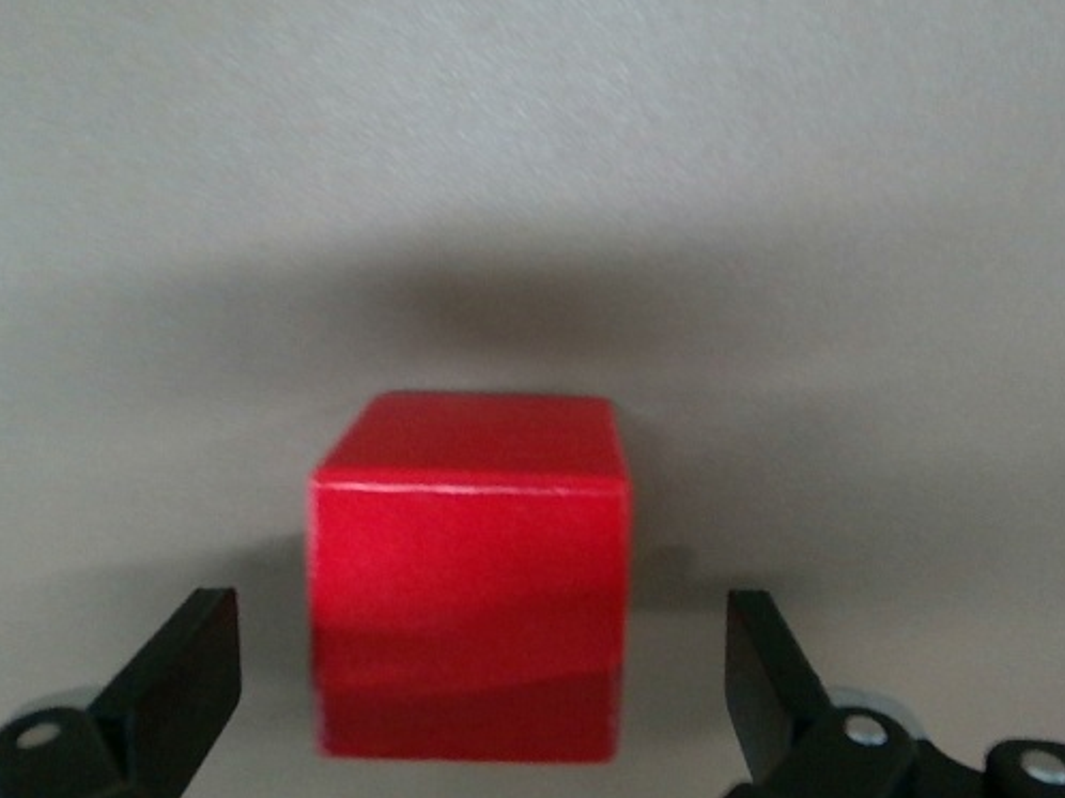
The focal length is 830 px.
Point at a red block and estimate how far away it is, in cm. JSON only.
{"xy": [471, 512], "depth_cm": 12.4}
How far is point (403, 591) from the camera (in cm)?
12.5
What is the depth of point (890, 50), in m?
0.163
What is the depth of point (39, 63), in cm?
16.3
